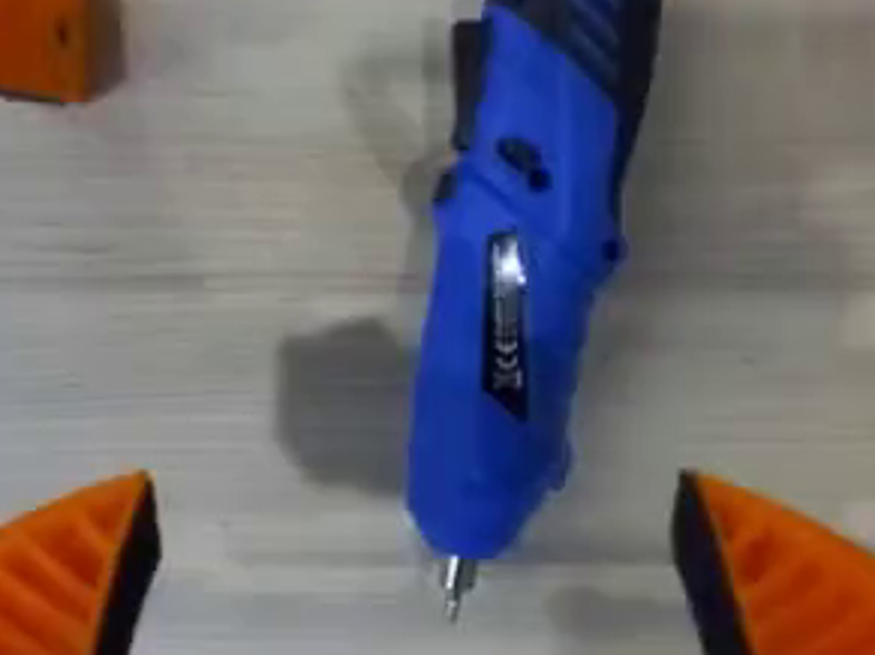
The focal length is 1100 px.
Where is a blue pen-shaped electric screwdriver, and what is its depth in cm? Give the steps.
Location: (554, 58)
Opposite edges: (437, 261), (604, 282)
Apparent size = √((604 − 437)² + (282 − 261)²) = 168 px
Real size ≈ 4.7 cm
Depth = focal length × real size / apparent size = 1100 × 4.7 / 168 = 30.8 cm
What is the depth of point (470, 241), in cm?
29.7
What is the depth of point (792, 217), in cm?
32.9
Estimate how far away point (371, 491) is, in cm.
35.9
